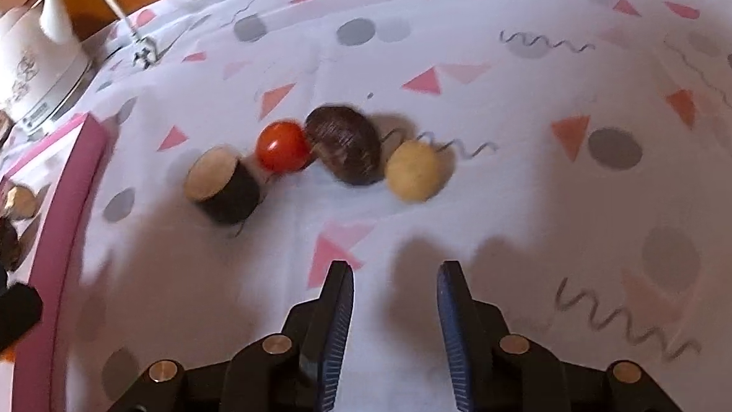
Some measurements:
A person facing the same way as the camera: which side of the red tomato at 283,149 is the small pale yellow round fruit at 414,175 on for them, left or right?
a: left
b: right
b: right
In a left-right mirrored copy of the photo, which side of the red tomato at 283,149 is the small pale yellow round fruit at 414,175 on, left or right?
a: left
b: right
a: left
